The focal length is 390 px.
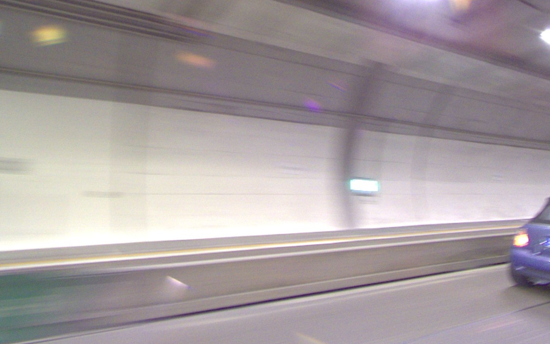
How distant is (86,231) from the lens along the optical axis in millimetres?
8097

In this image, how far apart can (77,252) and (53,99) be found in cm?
297

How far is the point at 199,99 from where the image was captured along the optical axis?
9.31m

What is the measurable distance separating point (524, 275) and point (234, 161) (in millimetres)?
6981

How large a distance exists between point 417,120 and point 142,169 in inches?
359

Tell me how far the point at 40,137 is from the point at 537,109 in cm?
1762

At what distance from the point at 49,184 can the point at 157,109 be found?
2709 millimetres

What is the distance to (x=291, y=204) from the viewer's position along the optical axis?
1104 centimetres

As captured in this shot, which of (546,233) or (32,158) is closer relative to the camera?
(546,233)

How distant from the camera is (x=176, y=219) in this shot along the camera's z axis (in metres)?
9.15

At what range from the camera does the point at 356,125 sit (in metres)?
12.1

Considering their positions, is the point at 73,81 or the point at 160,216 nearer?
the point at 73,81

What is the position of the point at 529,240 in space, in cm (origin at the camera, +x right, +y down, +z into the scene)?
(291, 75, 459)

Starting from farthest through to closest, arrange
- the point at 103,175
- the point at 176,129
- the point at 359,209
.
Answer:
1. the point at 359,209
2. the point at 176,129
3. the point at 103,175

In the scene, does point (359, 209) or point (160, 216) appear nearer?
point (160, 216)

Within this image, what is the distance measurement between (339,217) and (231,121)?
441cm

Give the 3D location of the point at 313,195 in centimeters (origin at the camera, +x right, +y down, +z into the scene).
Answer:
(111, 66, 1153)

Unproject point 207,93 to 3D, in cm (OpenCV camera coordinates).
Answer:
(-161, -180, 937)

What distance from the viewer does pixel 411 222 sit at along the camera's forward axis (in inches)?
530

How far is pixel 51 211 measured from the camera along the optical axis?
7840 millimetres

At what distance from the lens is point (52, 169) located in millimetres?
7917

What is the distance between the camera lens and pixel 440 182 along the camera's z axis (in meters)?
14.7

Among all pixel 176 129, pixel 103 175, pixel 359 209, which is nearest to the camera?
pixel 103 175
